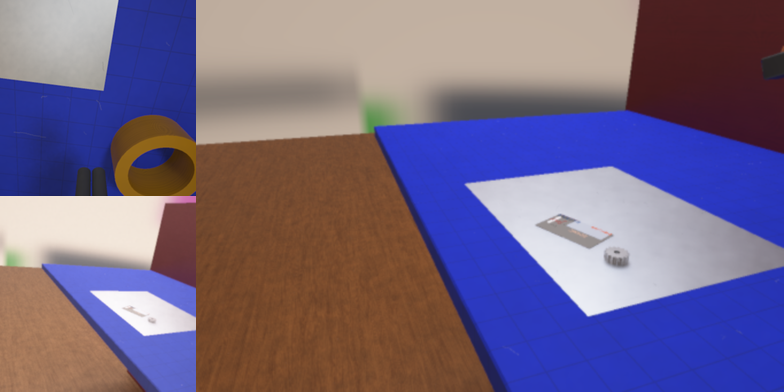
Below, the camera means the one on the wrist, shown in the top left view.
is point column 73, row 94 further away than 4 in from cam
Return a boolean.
True
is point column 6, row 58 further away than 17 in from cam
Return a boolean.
False
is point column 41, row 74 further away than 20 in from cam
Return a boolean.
False
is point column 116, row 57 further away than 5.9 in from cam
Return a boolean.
True
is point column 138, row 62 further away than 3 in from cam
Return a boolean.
True
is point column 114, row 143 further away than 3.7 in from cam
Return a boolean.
True
